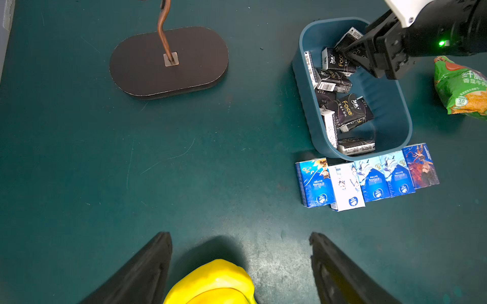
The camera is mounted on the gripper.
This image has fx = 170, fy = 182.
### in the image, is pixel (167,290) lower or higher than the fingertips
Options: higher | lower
lower

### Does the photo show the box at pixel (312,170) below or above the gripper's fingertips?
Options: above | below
above

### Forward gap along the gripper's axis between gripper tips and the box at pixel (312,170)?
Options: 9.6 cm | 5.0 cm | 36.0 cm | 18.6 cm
18.6 cm

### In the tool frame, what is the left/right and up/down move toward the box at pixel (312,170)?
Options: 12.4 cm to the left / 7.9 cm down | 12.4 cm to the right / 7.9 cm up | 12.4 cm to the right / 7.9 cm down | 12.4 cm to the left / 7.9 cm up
12.4 cm to the right / 7.9 cm down

